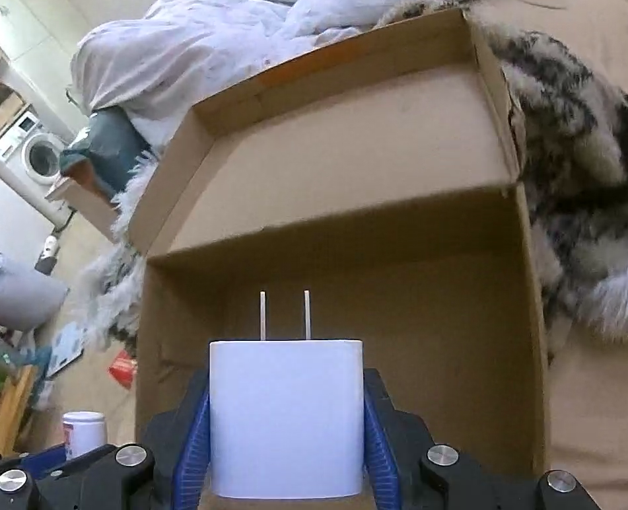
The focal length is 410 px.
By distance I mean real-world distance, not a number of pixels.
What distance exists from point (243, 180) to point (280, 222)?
0.08 m

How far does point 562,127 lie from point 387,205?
6.23 inches

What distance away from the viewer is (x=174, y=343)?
0.33 m

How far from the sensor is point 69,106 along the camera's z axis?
278.3 cm

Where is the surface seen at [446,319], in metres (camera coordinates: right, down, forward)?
(0.101, 0.048, 0.294)

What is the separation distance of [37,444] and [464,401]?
1.65 m

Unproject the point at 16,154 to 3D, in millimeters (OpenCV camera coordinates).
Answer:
(-2157, -774, 2335)

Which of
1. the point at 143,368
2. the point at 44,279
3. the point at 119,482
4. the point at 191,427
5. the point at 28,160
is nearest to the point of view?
the point at 119,482

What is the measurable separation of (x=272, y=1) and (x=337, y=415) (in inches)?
48.96

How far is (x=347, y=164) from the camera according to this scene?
0.901ft

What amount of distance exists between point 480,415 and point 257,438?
22.3 cm

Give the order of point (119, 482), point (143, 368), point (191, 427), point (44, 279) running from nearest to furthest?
point (119, 482)
point (191, 427)
point (143, 368)
point (44, 279)

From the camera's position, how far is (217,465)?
9.2cm

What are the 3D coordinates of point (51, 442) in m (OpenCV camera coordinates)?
(-0.980, 0.698, 1.170)

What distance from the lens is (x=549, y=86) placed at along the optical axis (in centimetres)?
25.6

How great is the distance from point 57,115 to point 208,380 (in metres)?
3.47

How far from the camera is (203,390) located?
0.326 feet

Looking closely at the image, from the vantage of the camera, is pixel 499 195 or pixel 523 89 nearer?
pixel 499 195

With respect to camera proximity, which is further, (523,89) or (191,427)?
(523,89)

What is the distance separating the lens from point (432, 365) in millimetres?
288

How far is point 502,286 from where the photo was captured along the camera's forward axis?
0.921ft

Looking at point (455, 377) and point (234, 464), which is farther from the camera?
point (455, 377)

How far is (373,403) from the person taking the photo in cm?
9.7
